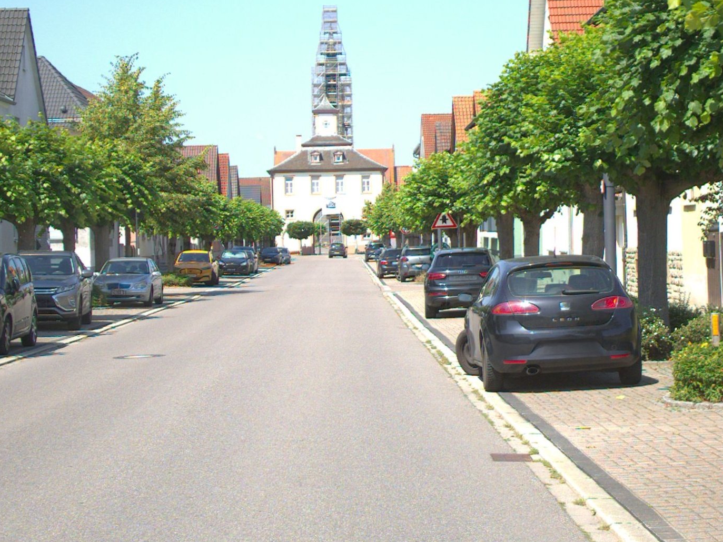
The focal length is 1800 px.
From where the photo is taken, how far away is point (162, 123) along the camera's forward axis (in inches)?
2455

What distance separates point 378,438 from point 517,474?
2536mm

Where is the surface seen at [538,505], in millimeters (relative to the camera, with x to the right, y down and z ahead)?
(1084, 1426, 11006)

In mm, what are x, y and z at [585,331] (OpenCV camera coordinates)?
(2373, 637, 19093)

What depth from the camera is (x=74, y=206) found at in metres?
41.5

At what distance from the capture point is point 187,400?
18.7 metres

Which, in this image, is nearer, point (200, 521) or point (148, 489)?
point (200, 521)

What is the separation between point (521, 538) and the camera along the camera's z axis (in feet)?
32.2

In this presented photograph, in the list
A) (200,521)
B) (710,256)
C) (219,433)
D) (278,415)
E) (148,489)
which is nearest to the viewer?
(200,521)

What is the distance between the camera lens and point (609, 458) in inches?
530

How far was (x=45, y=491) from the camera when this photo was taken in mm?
11614

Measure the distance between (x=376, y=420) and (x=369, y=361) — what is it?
8728 millimetres

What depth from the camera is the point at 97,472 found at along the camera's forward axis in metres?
12.6

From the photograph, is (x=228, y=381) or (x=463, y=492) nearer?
(x=463, y=492)

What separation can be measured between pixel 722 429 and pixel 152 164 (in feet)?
140

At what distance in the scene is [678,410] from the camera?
54.7 feet

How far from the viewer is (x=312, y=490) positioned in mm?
11690

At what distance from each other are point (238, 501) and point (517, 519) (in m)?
1.76

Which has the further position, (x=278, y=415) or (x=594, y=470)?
(x=278, y=415)

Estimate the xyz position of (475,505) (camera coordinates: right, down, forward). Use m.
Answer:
(0.70, 1.43, 11.05)

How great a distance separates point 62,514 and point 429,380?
36.9ft

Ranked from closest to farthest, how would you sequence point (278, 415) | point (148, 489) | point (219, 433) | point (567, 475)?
point (148, 489) < point (567, 475) < point (219, 433) < point (278, 415)

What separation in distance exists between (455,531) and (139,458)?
3950mm
